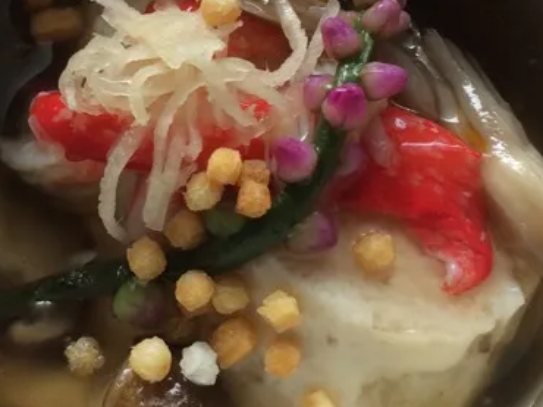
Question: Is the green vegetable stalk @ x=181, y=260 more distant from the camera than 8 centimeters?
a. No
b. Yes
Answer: b.

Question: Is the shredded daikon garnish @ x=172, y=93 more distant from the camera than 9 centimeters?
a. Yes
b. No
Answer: a.

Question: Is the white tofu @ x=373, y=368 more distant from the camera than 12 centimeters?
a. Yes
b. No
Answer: a.

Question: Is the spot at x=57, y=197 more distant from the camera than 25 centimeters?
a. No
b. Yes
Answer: a.

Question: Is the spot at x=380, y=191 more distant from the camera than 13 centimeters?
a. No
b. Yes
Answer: b.

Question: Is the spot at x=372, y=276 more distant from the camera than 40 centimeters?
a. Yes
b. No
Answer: b.

